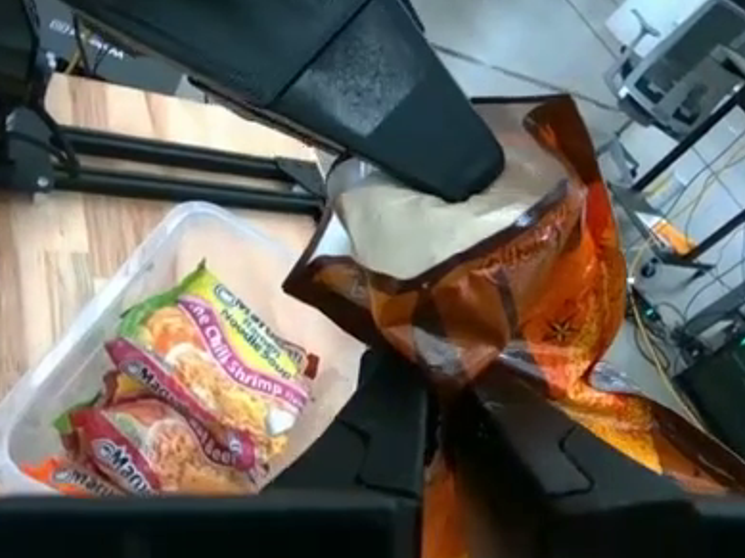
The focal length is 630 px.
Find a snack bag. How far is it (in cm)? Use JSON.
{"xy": [154, 451], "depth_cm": 36.0}
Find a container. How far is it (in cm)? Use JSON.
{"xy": [200, 232], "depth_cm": 49.0}
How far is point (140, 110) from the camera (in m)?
0.74
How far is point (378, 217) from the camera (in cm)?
10.3
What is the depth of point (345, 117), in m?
0.10
